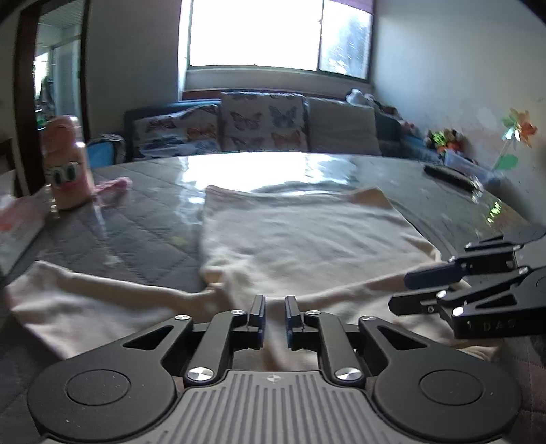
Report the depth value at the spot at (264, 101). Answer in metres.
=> 1.60m.
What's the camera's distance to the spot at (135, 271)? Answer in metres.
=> 0.22m.
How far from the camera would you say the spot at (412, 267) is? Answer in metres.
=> 0.25m.
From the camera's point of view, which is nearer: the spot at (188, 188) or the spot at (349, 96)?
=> The spot at (188, 188).
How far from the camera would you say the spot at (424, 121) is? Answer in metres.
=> 1.89m.
